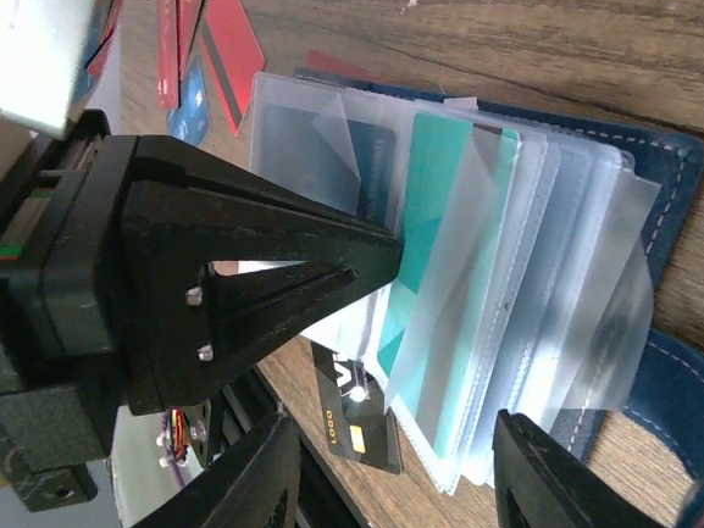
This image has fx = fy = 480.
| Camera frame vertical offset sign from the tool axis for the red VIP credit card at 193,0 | up |
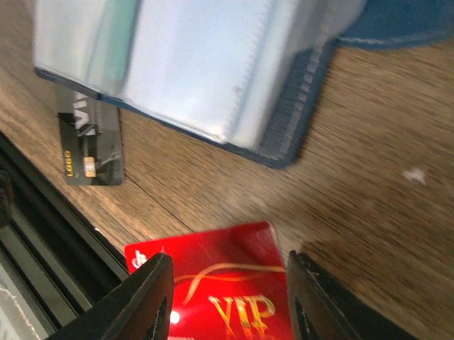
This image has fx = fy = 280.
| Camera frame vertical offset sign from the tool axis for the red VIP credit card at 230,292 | down |
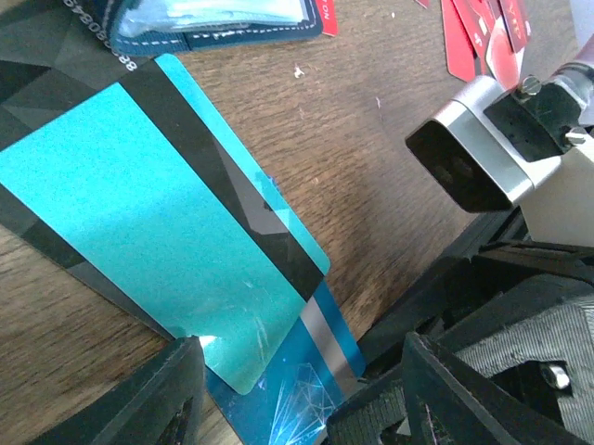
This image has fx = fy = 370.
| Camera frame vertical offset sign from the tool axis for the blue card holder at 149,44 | up |
